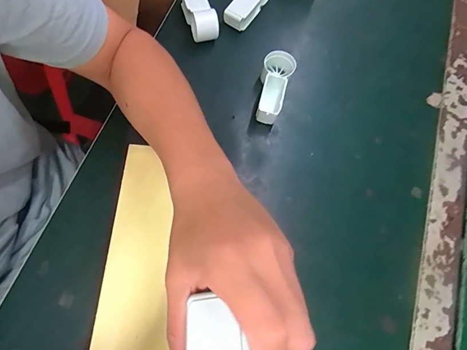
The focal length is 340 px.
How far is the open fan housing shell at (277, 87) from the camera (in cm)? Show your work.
Endpoints: (284, 51), (259, 122)
Real span ≈ 9.8 cm
Apparent span = sqrt((284 - 259)^2 + (122 - 51)^2) = 75 px
Distance = focal length * real span / apparent span = 340 * 9.8 / 75 = 44.4 cm
